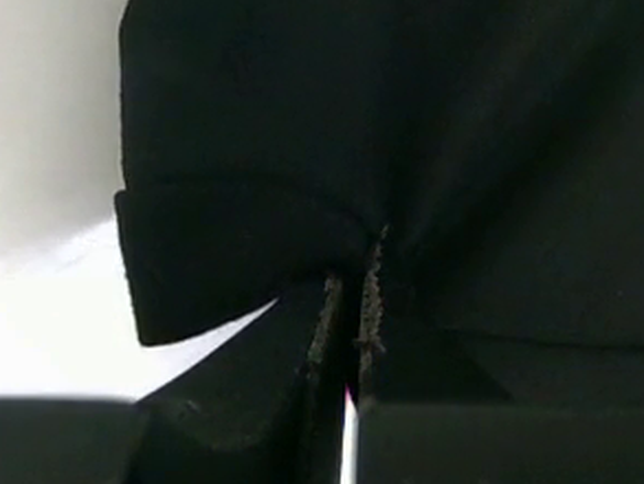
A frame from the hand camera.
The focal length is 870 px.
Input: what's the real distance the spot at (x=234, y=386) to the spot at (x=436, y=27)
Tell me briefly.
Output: About 96 mm.
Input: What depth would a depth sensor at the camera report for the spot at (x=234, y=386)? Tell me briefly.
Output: Close to 84 mm.
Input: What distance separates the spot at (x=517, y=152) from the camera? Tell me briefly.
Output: About 177 mm from the camera.
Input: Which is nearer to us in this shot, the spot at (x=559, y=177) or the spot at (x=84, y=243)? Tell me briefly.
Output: The closer one is the spot at (x=84, y=243).
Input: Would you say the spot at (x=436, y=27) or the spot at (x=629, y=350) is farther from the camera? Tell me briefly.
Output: The spot at (x=629, y=350) is more distant.
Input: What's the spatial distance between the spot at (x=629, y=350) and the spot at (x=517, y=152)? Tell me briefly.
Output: I get 79 mm.
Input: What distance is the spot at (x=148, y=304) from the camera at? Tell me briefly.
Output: Roughly 158 mm.
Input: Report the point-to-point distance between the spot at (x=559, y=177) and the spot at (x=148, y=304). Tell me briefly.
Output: approx 91 mm
